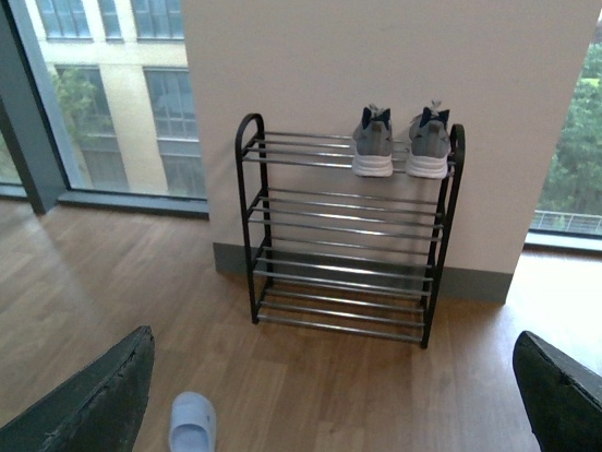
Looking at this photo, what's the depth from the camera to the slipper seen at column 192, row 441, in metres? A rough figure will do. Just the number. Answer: 0.85
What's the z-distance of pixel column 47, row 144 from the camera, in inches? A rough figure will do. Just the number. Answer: 69
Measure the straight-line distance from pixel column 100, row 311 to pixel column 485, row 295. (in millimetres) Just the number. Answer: 1106
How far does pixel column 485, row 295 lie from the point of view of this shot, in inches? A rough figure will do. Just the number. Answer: 48
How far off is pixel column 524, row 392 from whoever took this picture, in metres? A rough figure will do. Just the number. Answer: 0.09
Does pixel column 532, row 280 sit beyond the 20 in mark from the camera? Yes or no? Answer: yes
